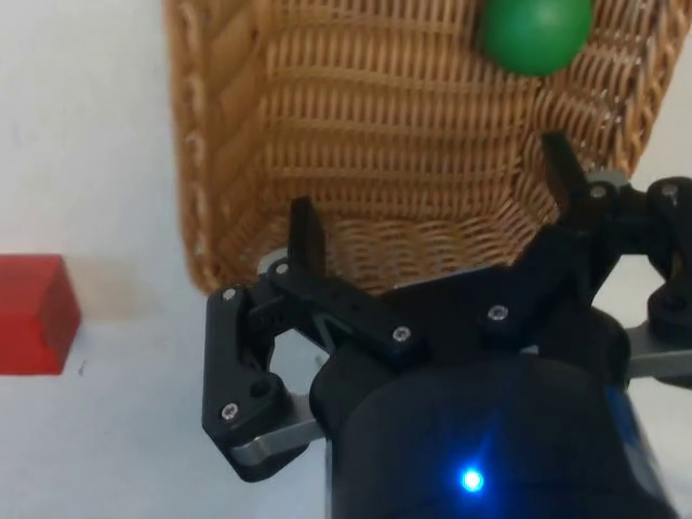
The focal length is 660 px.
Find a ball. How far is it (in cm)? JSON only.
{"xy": [535, 34], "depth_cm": 25.5}
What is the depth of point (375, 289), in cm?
33.2
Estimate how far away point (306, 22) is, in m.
0.281
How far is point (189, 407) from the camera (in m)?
0.466
